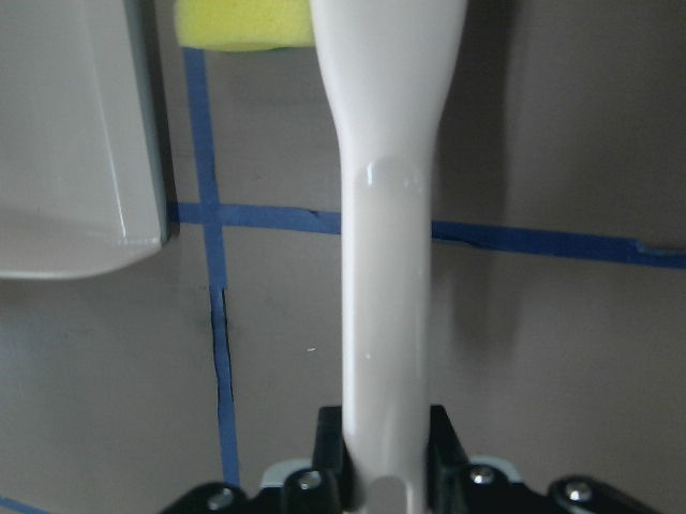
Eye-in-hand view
[request] Give an estimate of the distance between the point at (548, 479) and the point at (383, 444). Use cm.
[reply] Close to 13.4 centimetres.
[request] How far is the point at (573, 175) located from the point at (481, 318) (cm)?
[reply] Somewhere around 6.7 centimetres.
[request] Please determine how far apart the point at (209, 364) and the point at (474, 254) are. Use cm.
[reply] The distance is about 14.7 centimetres.
[request] How much farther off is the point at (481, 318) than the point at (383, 444) (cm)?
[reply] by 7.9 centimetres
[request] Between the point at (548, 479) and the point at (573, 175), which is nearer the lens?
[reply] The point at (573, 175) is nearer the lens.
[request] For this image, determine the depth of the point at (474, 254). Use cm.
[reply] It's about 19.8 centimetres away.
[request] Compute the depth of the point at (209, 364) in camera coordinates. Use cm.
[reply] I'd say 25.6 centimetres.
